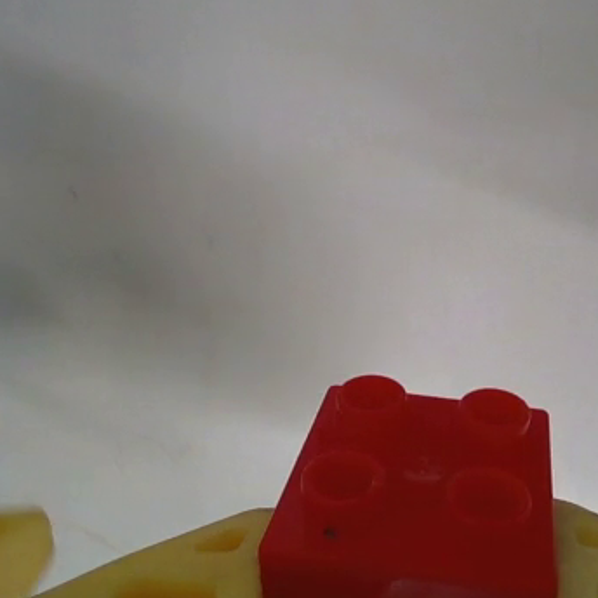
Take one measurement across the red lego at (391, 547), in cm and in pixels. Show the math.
Real size ≈ 3.1 cm
Opposite edges: (259, 547), (553, 547)
Size in the image = 553 - 259 = 294 px
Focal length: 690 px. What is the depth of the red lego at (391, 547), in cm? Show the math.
Depth = focal length × real size / size in the image = 690 × 3.1 / 294 = 7.3 cm
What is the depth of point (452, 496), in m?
0.074
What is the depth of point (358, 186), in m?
0.211
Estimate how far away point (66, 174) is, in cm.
24.7
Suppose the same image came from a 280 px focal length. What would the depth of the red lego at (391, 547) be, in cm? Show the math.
Depth = focal length × real size / size in the image = 280 × 3.1 / 294 = 3.0 cm
